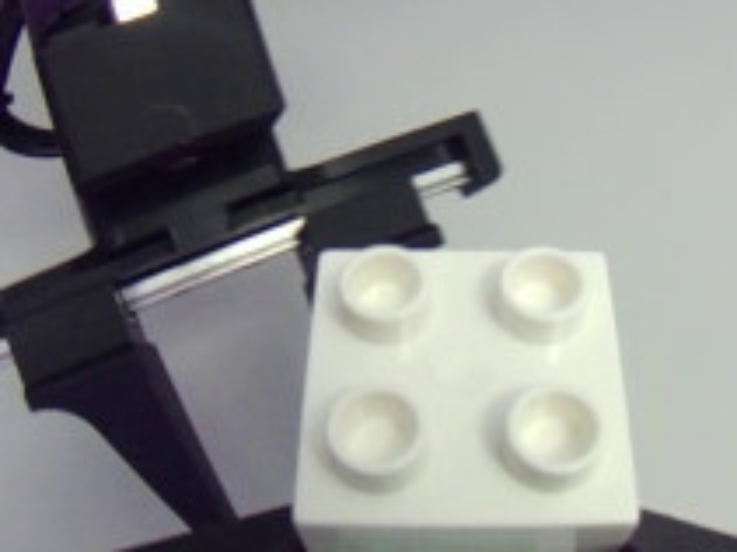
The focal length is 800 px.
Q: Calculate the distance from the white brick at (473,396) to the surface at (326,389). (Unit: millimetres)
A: 16mm.
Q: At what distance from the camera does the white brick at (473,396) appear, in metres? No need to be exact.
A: 0.08m.
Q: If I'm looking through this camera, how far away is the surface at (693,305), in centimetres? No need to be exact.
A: 31cm.
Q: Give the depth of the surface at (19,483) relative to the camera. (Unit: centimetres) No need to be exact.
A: 30cm.
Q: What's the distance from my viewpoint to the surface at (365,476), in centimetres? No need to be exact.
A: 8cm.
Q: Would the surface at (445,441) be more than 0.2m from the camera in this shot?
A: No.
